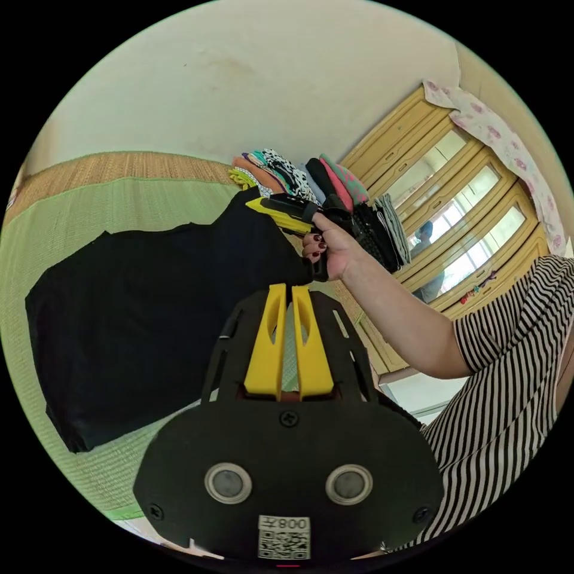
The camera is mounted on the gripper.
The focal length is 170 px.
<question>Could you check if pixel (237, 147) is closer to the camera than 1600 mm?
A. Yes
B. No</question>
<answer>A. Yes</answer>
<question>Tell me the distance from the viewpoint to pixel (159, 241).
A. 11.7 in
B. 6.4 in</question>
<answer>A. 11.7 in</answer>
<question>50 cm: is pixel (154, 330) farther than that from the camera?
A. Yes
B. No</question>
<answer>B. No</answer>
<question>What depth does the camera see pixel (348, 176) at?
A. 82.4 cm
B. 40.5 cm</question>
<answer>A. 82.4 cm</answer>
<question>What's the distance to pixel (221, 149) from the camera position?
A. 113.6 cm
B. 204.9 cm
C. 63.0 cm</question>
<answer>C. 63.0 cm</answer>
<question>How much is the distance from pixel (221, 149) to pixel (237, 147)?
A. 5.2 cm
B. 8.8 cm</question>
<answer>B. 8.8 cm</answer>
